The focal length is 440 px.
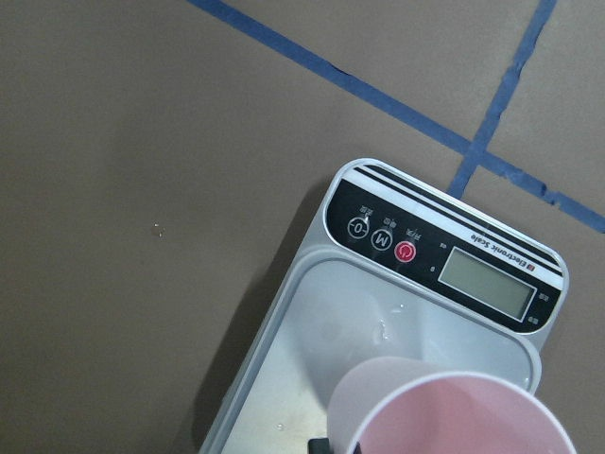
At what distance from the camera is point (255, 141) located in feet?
0.837

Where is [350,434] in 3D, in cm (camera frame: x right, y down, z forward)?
(1.8, 7.7, 16.6)

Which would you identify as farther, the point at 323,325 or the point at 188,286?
the point at 188,286

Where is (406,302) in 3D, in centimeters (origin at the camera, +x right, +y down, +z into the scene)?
(5.4, 3.8, 22.7)

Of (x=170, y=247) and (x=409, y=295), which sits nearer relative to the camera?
(x=409, y=295)

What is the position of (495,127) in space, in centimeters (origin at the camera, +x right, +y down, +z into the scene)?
(11.6, -6.2, 26.5)

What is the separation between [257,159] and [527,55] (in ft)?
0.576

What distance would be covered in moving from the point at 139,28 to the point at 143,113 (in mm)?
49

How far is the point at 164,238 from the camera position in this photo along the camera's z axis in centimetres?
25.1

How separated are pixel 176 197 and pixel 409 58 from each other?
160mm

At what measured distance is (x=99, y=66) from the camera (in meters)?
0.249

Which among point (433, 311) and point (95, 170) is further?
point (95, 170)

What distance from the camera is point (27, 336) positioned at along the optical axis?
0.805ft

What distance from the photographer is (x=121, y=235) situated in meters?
0.249

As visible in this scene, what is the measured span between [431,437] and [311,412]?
0.204 ft

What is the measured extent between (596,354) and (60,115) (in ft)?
1.146

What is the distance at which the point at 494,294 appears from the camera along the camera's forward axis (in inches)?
9.61

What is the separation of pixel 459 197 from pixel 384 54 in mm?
96

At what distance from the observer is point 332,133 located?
0.258m

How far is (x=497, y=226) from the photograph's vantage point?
0.804 feet

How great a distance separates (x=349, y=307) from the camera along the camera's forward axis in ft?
0.739
